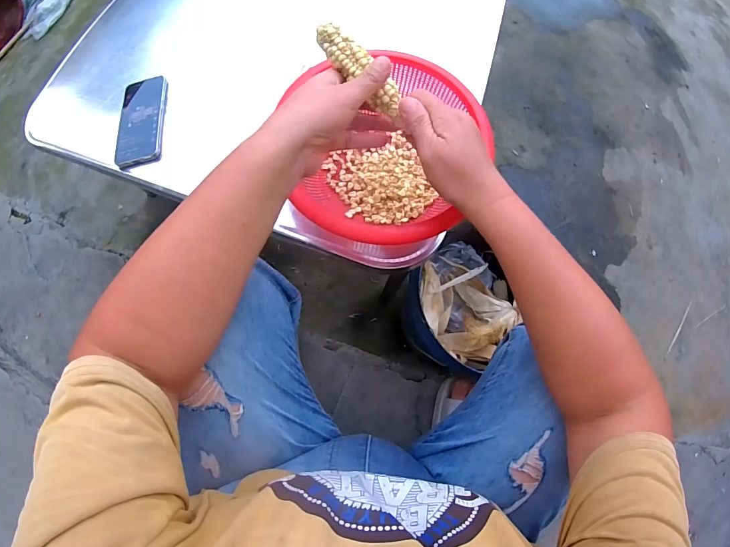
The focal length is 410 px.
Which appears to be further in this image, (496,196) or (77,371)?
(496,196)

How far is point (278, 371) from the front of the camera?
40.0 cm

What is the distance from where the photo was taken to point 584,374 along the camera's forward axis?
301 mm

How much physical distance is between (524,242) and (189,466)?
1.282 feet

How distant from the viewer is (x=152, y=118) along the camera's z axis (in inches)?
20.38

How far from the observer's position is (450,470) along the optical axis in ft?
1.381

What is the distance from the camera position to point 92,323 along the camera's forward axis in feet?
0.858

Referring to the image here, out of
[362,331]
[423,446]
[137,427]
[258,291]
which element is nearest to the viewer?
[137,427]

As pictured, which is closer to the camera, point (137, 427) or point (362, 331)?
point (137, 427)

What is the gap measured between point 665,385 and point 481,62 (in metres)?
1.055

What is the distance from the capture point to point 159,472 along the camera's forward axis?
210 mm

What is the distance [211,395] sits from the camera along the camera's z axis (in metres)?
0.353

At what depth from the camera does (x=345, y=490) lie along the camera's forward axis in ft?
0.908

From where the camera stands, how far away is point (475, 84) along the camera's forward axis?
0.573 metres

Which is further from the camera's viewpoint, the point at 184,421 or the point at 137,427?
the point at 184,421

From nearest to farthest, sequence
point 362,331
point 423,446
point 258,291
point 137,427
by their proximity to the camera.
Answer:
point 137,427, point 258,291, point 423,446, point 362,331

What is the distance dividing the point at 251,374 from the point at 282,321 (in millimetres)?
68

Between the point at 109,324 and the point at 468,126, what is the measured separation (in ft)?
1.122

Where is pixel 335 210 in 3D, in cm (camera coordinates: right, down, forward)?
(-3.6, -7.8, 50.4)

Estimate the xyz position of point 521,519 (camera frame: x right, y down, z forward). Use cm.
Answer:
(17.8, 27.8, 37.7)

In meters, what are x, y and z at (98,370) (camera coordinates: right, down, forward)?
(-0.183, 0.070, 0.236)

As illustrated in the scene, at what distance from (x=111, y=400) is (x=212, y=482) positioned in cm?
21.1

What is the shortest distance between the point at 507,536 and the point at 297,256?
87.0 centimetres
